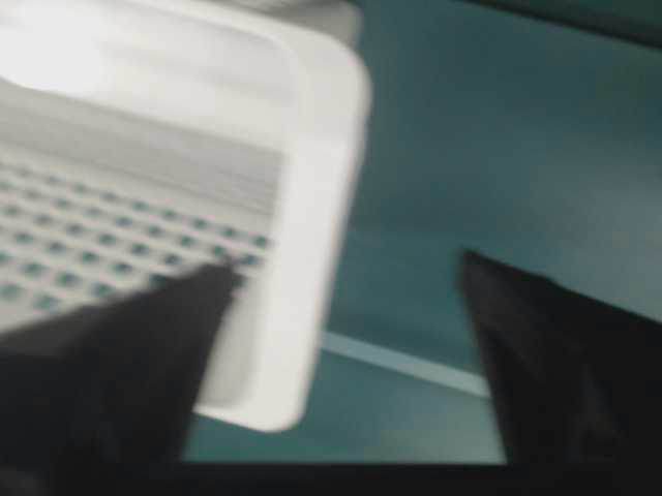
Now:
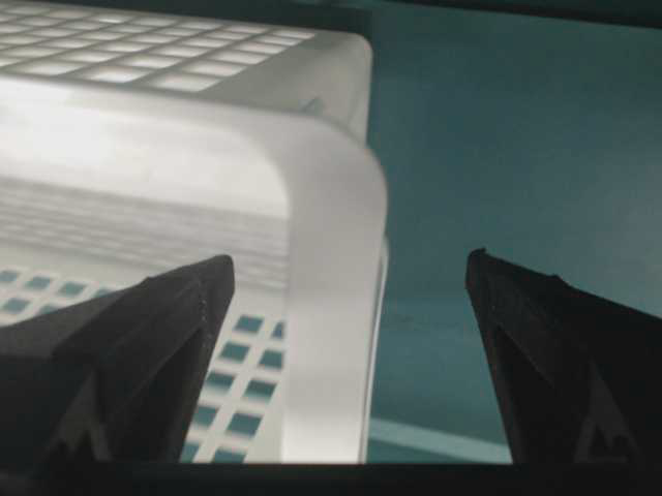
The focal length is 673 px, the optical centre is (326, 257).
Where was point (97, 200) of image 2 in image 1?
[112, 118]
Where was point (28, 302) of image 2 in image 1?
[42, 199]
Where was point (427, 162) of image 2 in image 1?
[394, 111]
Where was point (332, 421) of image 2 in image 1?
[306, 266]
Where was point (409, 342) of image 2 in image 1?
[363, 266]
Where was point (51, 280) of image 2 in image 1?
[63, 183]
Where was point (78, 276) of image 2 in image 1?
[87, 182]
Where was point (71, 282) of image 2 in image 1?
[81, 186]
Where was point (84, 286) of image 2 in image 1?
[93, 191]
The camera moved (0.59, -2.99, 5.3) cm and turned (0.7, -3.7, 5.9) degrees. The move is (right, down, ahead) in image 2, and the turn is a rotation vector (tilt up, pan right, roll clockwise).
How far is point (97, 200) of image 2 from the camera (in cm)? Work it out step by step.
Match in image 1: (112, 118)
Lens distortion: small
Without the rotation = (112, 118) rotated by (-0.7, 3.7, -5.9) degrees = (147, 149)
Parallax in y = 149 - 200 = -51 px
Pixels from centre = 149 - 257 = -108 px
Depth = (focal length * move down - pixels from centre * move ahead) / parallax = (673 * (-2.99) - (-108) * 5.3) / (-51) = (-2012.27 - (-572.4)) / (-51) = -1439.87 / (-51) = 28.2 cm
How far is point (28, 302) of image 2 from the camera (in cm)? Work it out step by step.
Match in image 1: (42, 199)
Lens distortion: small
Without the rotation = (42, 199) rotated by (-0.7, 3.7, -5.9) degrees = (88, 235)
Parallax in y = 235 - 302 = -67 px
Pixels from centre = 235 - 257 = -22 px
Depth = (focal length * move down - pixels from centre * move ahead) / parallax = (673 * (-2.99) - (-22) * 5.3) / (-67) = (-2012.27 - (-116.6)) / (-67) = -1895.67 / (-67) = 28.3 cm
